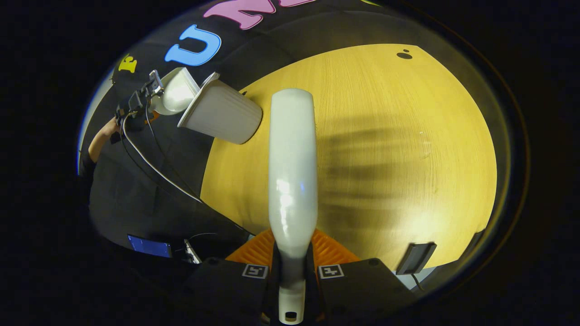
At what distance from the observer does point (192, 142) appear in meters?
0.880

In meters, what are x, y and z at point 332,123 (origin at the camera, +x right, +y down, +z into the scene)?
(0.097, -0.114, 0.316)

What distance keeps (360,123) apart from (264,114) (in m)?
0.372

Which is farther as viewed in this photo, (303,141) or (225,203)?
(225,203)

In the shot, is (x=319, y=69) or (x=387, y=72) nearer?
(x=387, y=72)

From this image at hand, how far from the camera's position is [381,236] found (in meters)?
0.198

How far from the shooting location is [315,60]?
16.42 inches

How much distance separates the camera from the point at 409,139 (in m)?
0.203

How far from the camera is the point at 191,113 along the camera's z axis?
33.4 centimetres

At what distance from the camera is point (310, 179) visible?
9.6 cm

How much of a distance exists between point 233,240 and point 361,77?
1652mm

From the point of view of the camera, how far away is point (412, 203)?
0.586ft

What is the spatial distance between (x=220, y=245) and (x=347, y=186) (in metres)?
1.433

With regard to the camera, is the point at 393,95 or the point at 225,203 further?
the point at 225,203

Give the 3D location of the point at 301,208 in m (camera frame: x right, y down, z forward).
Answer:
(0.007, 0.031, 0.091)

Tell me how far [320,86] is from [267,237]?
43.9 centimetres

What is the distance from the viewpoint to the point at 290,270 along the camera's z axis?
8.8 centimetres

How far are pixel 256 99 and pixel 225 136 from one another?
0.924 feet

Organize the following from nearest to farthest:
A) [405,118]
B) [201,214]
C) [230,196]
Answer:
[405,118] < [230,196] < [201,214]

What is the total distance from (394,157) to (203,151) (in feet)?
3.666

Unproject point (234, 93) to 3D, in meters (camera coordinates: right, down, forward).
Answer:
(-0.188, -0.279, 0.406)

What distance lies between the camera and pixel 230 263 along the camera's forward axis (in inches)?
2.50

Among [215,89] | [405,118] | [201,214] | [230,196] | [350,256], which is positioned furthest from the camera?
[201,214]
